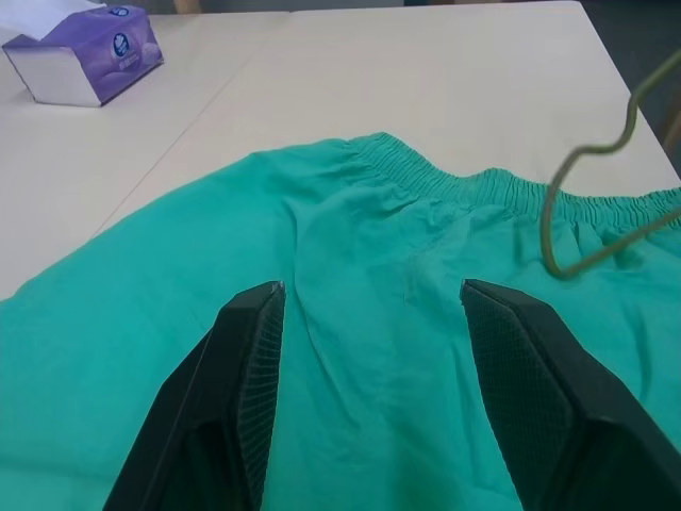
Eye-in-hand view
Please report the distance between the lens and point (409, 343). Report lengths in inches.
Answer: Around 7.1 in
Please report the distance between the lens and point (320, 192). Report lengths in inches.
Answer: Around 10.1 in
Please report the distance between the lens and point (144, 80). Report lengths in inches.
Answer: Around 19.4 in
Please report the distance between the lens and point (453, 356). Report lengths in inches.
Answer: Around 6.7 in
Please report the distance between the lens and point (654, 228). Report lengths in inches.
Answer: Around 8.4 in
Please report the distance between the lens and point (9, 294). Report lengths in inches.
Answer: Around 9.4 in
